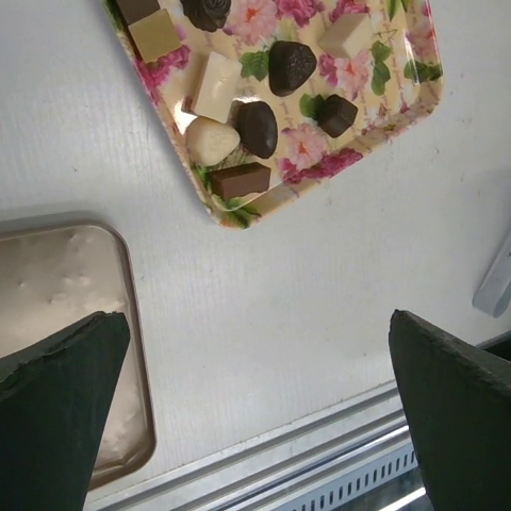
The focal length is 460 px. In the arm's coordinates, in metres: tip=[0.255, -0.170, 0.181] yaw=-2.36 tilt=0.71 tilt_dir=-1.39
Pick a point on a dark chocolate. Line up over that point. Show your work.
Dark chocolate: pixel (291, 58)
Going straight down, the gripper lands at: (143, 216)
Error right in the image: about 0.094 m
Error up in the image: about 0.095 m
Image right, in the arm's axes = (cos(yaw), sin(yaw)) = (cos(-2.36), sin(-2.36)) = (-0.710, -0.704)
Image up, in the arm's axes = (-sin(yaw), cos(yaw)) = (0.704, -0.710)
Move = error right * image right + error up * image up = 0.094 * (-0.710, -0.704) + 0.095 * (0.704, -0.710) = (0.000, -0.134) m
Target = tip + move = (0.255, -0.170) + (0.000, -0.134) = (0.255, -0.304) m
Length of the move = sqrt(0.000^2 + (-0.134)^2) = 0.134 m
Lined up already (within 0.02 m)? 0.134 >= 0.02, so no
